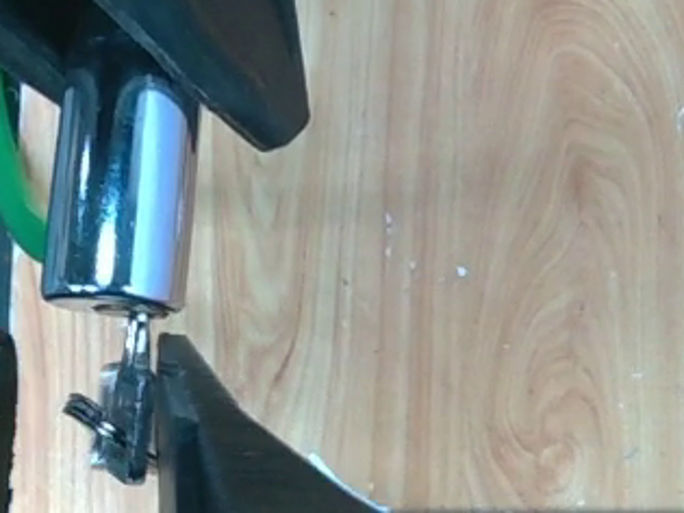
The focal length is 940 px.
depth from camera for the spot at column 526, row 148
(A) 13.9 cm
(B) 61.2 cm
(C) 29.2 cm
(C)
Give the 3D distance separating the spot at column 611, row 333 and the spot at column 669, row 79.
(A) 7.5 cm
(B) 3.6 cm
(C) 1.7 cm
(A)
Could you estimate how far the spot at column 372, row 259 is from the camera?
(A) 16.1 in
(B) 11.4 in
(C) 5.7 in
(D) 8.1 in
(B)
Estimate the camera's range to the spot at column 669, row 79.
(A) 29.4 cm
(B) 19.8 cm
(A)
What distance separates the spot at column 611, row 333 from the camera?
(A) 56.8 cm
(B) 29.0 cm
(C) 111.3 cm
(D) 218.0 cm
(B)
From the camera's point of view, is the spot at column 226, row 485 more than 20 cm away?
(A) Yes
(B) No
(B)
